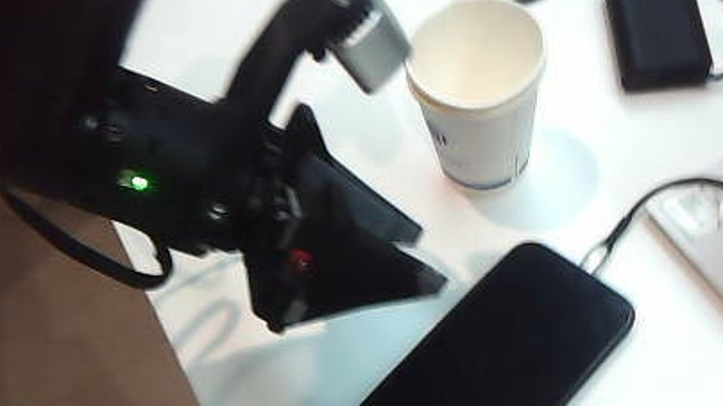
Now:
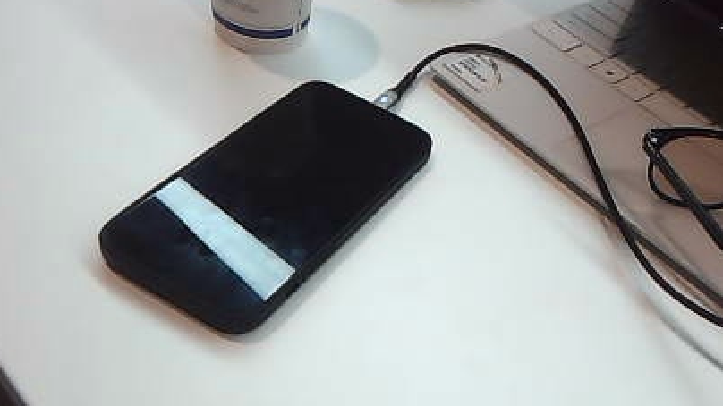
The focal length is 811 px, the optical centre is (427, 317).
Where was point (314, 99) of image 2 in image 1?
[524, 265]
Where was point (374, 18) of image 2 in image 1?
[598, 138]
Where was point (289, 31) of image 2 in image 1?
[506, 181]
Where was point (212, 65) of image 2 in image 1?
[437, 217]
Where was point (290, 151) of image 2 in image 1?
[497, 334]
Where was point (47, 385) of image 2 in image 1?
out of view
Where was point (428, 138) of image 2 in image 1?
[631, 308]
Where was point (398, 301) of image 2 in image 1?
out of view
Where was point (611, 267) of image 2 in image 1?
out of view
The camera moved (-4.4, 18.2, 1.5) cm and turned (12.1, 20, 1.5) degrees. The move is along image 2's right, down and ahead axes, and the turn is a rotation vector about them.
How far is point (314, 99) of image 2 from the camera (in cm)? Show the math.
Match in image 1: (524, 265)
Lens distortion: small
Without the rotation = (524, 265) rotated by (-12.1, -20, -1.5) degrees = (236, 441)
Shift in y = 441 − 99 = 342 px
Pixels from centre = 441 − 317 = 124 px
Depth = (focal length × move down − pixels from centre × move ahead) / shift = (811 × 18.2 − 124 × 1.5) / 342 = (14760.2 − 186) / 342 = 14574.2 / 342 = 42.6 cm
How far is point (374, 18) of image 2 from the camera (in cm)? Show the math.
Match in image 1: (598, 138)
Lens distortion: small
Without the rotation = (598, 138) rotated by (-12.1, -20, -1.5) degrees = (308, 314)
Shift in y = 314 − 18 = 296 px
Pixels from centre = 314 − 317 = -3 px
Depth = (focal length × move down − pixels from centre × move ahead) / shift = (811 × 18.2 − (-3) × 1.5) / 296 = (14760.2 − (-4.5)) / 296 = 14764.7 / 296 = 49.9 cm
